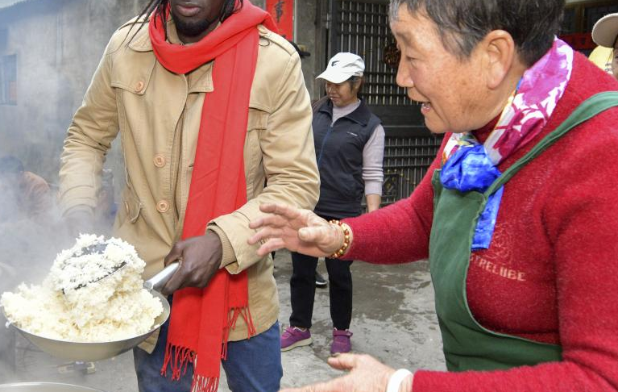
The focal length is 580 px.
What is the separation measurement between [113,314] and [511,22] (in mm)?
1413

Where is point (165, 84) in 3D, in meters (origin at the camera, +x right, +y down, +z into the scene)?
(-0.55, -0.43, 2.19)

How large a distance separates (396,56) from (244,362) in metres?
6.70

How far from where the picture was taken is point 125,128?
228 cm

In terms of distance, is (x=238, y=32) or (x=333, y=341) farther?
(x=333, y=341)

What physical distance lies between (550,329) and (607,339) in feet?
0.69

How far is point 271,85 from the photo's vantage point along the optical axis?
224cm

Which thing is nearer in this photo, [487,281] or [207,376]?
[487,281]

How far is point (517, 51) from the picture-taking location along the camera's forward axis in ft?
3.95

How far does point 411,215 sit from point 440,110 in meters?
0.55

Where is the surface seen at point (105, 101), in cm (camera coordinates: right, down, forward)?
(-84, -39, 237)

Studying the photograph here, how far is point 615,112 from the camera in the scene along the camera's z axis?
110cm

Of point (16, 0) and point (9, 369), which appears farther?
point (16, 0)

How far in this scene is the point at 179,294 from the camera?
225cm

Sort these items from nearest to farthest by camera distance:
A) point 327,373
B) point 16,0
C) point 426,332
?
point 327,373 → point 426,332 → point 16,0

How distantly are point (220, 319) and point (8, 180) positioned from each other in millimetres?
3495

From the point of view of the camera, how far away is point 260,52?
2271mm

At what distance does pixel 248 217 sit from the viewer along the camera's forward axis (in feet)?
6.90

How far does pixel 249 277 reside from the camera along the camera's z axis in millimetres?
2319

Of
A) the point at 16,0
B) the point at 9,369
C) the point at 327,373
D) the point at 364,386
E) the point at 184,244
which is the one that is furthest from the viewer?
the point at 16,0

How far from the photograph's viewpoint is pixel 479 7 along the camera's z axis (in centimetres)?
115

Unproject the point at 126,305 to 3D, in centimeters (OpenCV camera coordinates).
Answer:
(-59, 35, 187)

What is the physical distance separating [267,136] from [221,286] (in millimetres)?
601
